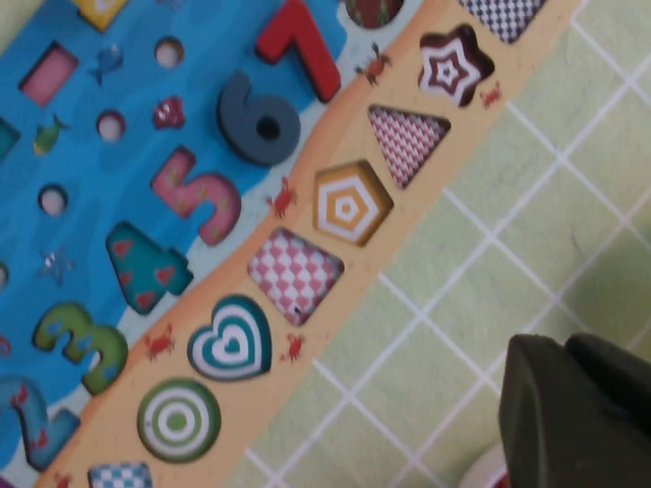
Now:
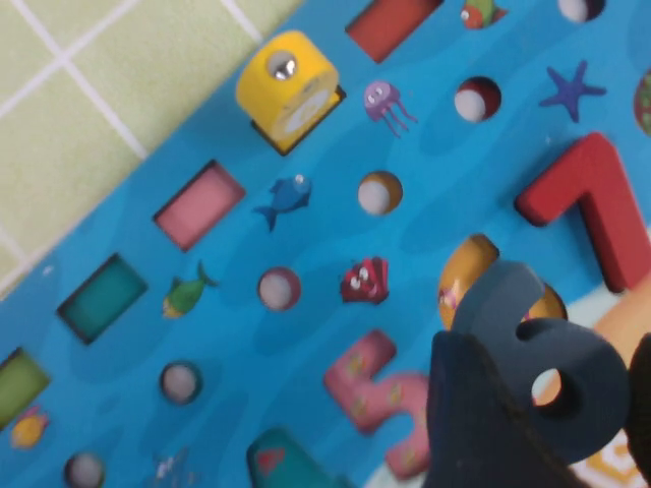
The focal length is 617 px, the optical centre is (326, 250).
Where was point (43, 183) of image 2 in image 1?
out of view
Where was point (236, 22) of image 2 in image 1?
out of view
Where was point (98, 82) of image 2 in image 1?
out of view
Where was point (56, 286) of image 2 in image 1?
out of view
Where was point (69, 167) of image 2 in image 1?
out of view
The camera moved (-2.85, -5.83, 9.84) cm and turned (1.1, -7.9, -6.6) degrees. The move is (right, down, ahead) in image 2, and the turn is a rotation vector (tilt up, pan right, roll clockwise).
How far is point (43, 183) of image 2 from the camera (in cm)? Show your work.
Same point in image 1: out of view, so can't triangulate
Estimated depth ≈ 20.0 cm
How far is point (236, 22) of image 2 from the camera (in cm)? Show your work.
Same point in image 1: out of view, so can't triangulate
Estimated depth ≈ 19.8 cm
